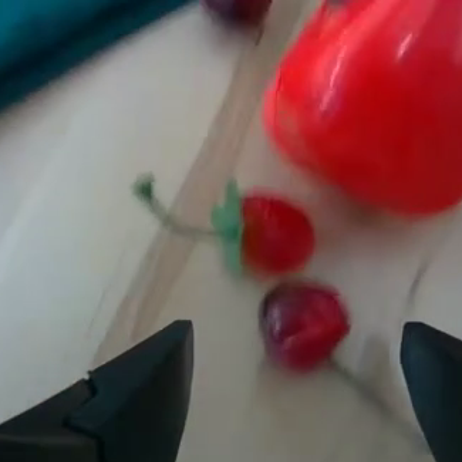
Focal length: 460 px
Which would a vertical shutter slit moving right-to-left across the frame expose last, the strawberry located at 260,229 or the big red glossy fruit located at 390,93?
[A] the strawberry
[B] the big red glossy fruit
A
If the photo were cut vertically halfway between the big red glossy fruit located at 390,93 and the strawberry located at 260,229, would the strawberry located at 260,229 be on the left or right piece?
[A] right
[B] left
B
